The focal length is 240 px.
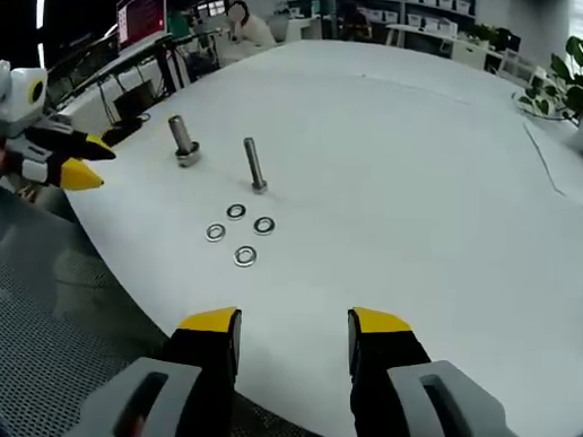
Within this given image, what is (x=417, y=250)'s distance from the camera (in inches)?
7.08

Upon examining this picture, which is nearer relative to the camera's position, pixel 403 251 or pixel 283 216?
pixel 403 251

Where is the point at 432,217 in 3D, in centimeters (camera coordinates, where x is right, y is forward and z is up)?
(13.4, 19.9, 0.0)

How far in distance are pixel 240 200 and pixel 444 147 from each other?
0.28 m

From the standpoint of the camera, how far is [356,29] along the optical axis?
330.7 centimetres

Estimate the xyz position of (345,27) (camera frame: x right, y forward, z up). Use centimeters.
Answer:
(103.8, 330.0, 351.9)

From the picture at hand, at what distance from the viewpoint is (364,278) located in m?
0.17

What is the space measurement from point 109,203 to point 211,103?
30.2 cm

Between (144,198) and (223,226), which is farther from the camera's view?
(144,198)

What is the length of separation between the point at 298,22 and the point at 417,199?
401.6 centimetres

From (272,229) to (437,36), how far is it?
123.56 inches

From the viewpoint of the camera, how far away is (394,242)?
0.19 metres

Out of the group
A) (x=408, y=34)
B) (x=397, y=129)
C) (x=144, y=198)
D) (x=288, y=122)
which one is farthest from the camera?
(x=408, y=34)

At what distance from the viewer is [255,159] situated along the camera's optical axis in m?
0.22

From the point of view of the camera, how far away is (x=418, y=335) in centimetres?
13.6

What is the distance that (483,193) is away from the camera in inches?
8.19

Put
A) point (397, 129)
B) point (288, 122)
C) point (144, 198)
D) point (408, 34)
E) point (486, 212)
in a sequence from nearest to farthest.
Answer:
point (486, 212)
point (144, 198)
point (397, 129)
point (288, 122)
point (408, 34)

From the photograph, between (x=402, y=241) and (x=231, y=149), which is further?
(x=231, y=149)

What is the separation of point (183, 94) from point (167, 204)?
459 mm

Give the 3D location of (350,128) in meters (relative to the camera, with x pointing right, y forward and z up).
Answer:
(0.084, 0.312, 0.126)

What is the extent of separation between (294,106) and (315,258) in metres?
0.29

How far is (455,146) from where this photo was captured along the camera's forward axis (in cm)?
26.8

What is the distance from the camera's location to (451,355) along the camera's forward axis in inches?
4.72
